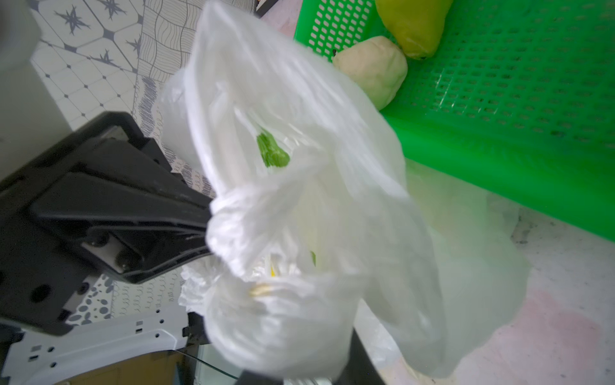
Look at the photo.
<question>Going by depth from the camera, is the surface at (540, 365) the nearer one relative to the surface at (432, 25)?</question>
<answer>yes</answer>
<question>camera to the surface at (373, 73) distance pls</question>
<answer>From the lens, the surface at (373, 73) is about 22.0 centimeters away.</answer>
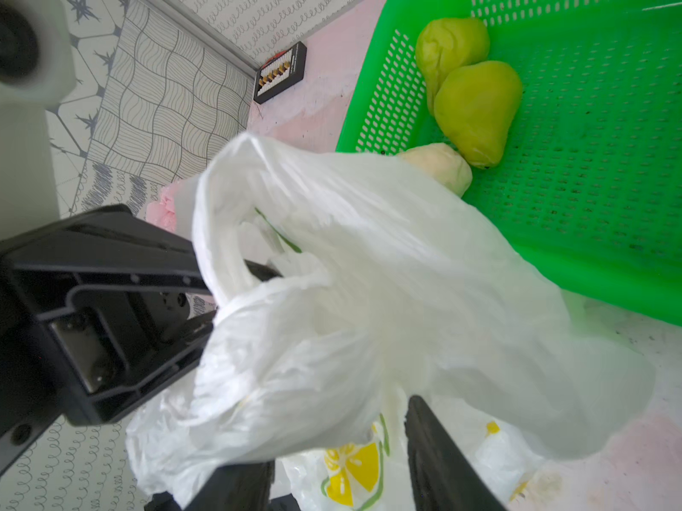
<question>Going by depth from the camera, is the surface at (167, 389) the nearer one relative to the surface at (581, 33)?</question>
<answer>yes</answer>
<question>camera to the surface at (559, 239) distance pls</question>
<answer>From the lens, the surface at (559, 239) is about 25.0 centimeters away.</answer>
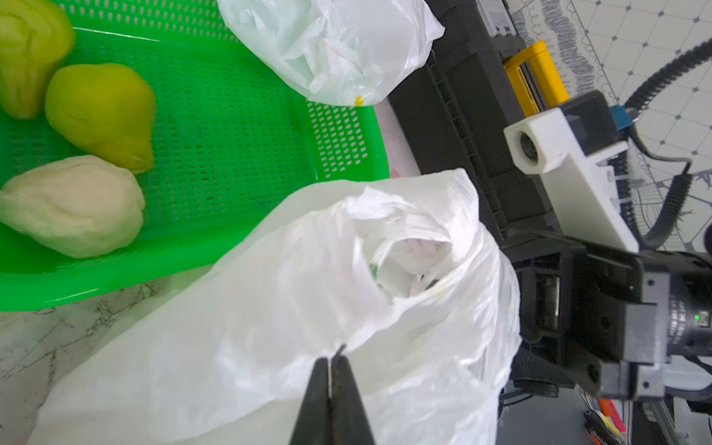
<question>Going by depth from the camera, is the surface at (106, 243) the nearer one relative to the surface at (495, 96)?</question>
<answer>yes</answer>
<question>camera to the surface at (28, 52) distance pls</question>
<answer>From the lens, the surface at (28, 52) is about 21.1 centimeters away.</answer>
